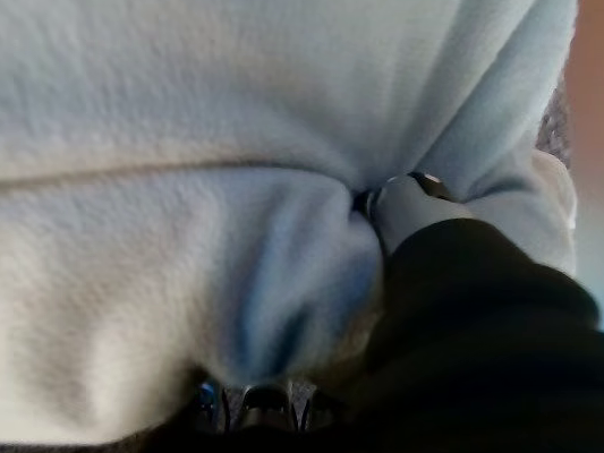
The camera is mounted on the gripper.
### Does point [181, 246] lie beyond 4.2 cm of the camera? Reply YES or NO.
YES.

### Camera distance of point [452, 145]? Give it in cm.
9.3 cm.

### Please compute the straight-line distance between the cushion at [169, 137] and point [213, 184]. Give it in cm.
1.1 cm.

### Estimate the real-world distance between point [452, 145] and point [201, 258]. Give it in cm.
7.0 cm.

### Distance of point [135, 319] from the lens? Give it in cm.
6.3 cm.

